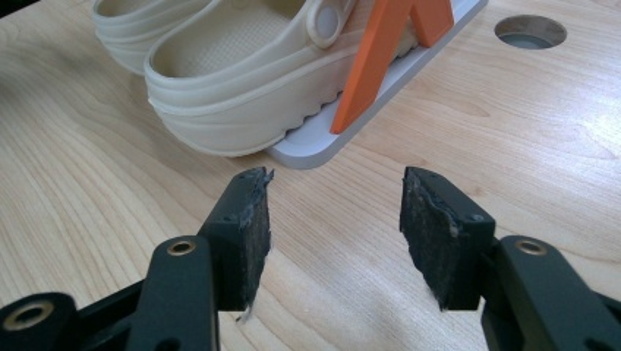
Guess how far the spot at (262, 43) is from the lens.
21.7 cm.
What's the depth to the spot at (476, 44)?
25.1 cm.
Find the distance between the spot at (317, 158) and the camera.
19.4 cm.
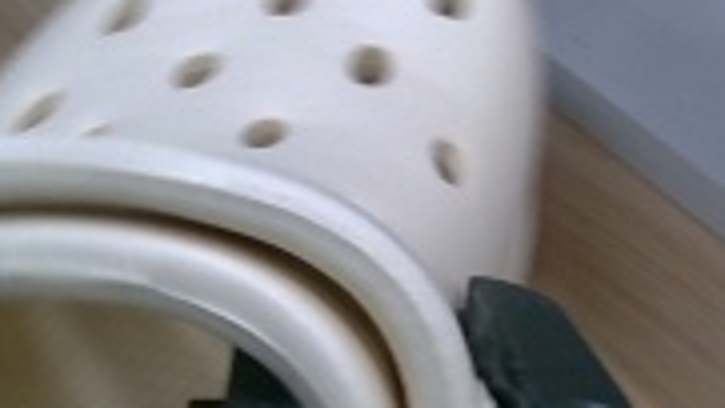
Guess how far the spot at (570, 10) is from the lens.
22.9 cm.
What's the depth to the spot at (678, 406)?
17.0 cm.
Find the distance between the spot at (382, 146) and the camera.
10.3 cm.
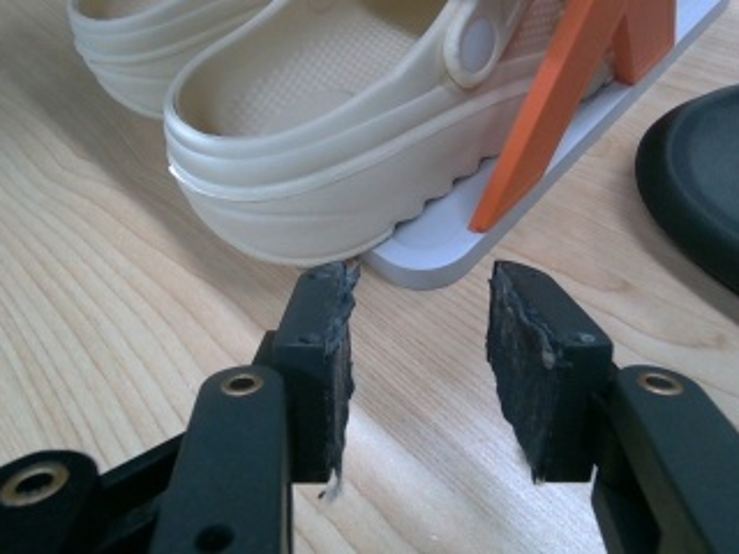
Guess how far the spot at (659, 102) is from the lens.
22.8 cm.
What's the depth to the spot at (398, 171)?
16.7 cm.
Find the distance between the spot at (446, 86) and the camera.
16.5 cm.
